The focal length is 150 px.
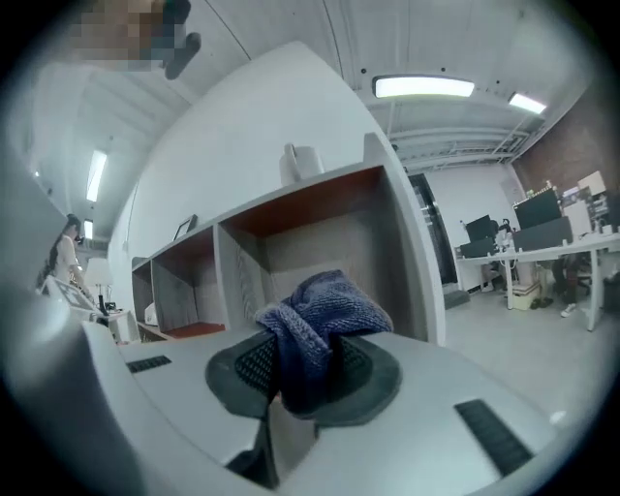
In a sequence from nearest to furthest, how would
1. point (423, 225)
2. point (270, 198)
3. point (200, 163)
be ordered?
1. point (270, 198)
2. point (423, 225)
3. point (200, 163)

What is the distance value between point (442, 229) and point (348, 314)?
3796mm

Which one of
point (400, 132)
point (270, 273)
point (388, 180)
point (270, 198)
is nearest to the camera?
point (388, 180)

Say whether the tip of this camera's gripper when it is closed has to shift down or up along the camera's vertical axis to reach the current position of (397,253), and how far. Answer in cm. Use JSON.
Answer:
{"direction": "up", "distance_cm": 4.2}

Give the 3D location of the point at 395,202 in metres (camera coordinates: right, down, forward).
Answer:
(0.097, -0.049, 0.149)

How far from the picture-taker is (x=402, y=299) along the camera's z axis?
0.636 ft

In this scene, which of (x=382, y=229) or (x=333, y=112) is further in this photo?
(x=333, y=112)

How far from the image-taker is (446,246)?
8.225 feet

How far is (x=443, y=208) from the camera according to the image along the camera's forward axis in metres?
2.46

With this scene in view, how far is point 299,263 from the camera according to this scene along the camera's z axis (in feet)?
0.98

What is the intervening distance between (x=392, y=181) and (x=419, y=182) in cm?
379.1

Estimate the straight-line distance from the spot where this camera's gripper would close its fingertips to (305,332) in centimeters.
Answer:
2.7

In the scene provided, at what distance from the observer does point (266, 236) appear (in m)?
0.33

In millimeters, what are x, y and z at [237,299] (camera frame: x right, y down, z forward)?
(-114, 85, 210)

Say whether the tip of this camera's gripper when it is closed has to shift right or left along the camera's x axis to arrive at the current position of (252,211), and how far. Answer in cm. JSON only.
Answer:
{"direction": "left", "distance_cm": 7.8}

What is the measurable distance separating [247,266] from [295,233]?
0.391ft

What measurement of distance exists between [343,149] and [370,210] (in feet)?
0.53

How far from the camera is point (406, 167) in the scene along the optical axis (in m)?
2.42

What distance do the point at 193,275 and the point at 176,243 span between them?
0.21 metres

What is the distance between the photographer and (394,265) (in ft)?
0.69

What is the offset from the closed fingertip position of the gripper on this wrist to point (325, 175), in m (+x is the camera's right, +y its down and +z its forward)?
(0.026, -0.136, 0.057)

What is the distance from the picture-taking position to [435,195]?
8.292ft

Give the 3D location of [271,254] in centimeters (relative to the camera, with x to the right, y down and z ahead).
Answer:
(-8.6, 1.9, 32.1)

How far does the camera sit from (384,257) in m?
0.25

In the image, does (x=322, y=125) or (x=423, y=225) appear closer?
(x=423, y=225)

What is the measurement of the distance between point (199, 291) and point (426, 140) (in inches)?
129.15

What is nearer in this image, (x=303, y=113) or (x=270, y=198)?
(x=270, y=198)
